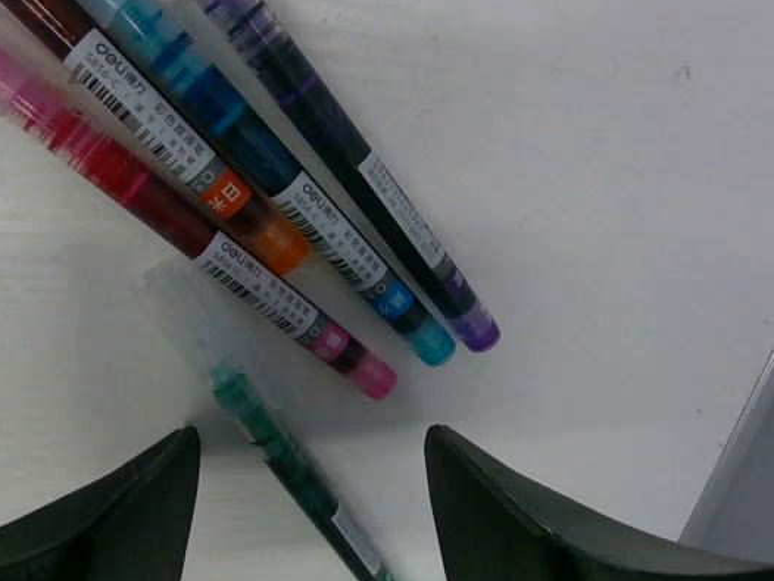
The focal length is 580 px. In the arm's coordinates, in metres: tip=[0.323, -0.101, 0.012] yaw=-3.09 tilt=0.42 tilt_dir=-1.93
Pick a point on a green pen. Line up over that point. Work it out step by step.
Green pen: at (303, 481)
Going straight down, the gripper lands at: (307, 399)
Offset right in the image ≈ -0.003 m
Offset up in the image ≈ -0.021 m
Image right, in the arm's axes = (cos(yaw), sin(yaw)) = (cos(-3.09), sin(-3.09)) = (-0.999, -0.052)
Image up, in the arm's axes = (-sin(yaw), cos(yaw)) = (0.052, -0.999)
Move = offset right × image right + offset up × image up = -0.003 × (-0.999, -0.052) + (-0.021) × (0.052, -0.999) = (0.002, 0.021) m
New position = tip + move = (0.323, -0.101) + (0.002, 0.021) = (0.325, -0.080) m
Length of the move = √(0.002² + 0.021²) = 0.021 m
Lined up before moving (within 0.02 m)? 0.021 ≥ 0.02, so no
